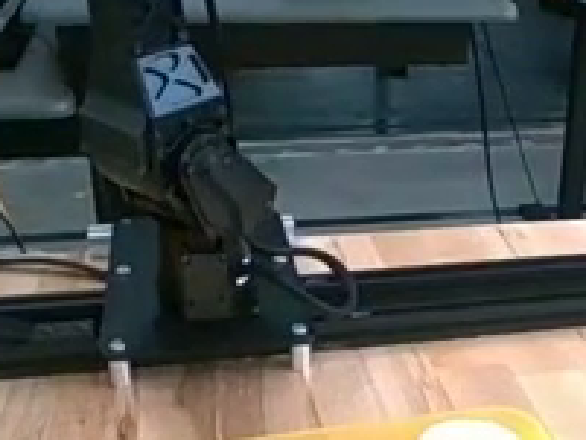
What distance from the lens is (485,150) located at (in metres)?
3.23

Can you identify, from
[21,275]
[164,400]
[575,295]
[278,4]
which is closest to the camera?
[164,400]

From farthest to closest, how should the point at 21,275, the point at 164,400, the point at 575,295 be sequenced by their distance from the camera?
the point at 21,275
the point at 575,295
the point at 164,400

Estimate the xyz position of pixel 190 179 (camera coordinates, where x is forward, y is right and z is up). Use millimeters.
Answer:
(523, -52, 20)

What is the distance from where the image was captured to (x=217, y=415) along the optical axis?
51.7cm

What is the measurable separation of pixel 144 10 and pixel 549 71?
10.249 feet

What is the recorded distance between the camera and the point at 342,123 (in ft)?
11.68

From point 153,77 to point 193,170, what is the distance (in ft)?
0.17

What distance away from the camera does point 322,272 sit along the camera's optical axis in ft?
2.09

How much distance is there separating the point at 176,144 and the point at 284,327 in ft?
0.41

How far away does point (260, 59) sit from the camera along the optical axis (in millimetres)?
903

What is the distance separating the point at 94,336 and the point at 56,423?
0.219 feet

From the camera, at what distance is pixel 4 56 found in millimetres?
980

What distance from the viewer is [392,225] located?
277.7 cm

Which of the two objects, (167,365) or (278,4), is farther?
(278,4)

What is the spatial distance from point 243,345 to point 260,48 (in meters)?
0.41

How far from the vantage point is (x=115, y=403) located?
529 millimetres

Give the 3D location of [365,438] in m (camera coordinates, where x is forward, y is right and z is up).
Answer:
(0.391, 0.031, -0.092)

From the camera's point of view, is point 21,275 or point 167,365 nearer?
point 167,365

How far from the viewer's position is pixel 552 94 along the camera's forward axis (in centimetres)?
347.4

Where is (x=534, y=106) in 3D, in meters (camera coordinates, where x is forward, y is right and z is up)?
(3.481, 0.905, 0.421)

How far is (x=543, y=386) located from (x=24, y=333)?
0.988 feet
